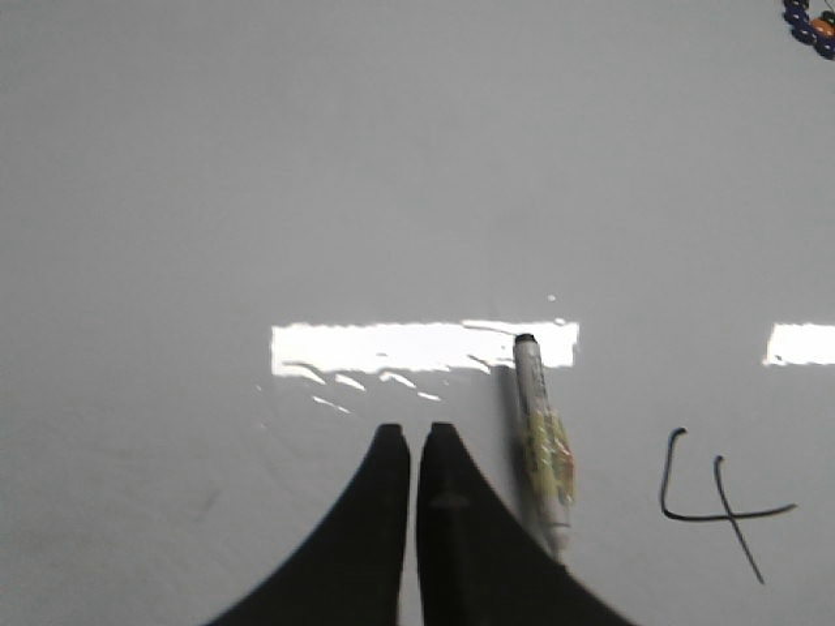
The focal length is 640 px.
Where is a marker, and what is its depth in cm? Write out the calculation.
Pixel: (549, 462)
Edges: (515, 341), (567, 530)
Apparent size = √((567 − 515)² + (530 − 341)²) = 196 px
Real size ≈ 10.7 cm
Depth = focal length × real size ÷ apparent size = 640 × 10.7 ÷ 196 = 34.9 cm
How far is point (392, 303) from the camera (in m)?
0.40
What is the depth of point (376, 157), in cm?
46.1
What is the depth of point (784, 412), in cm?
41.8
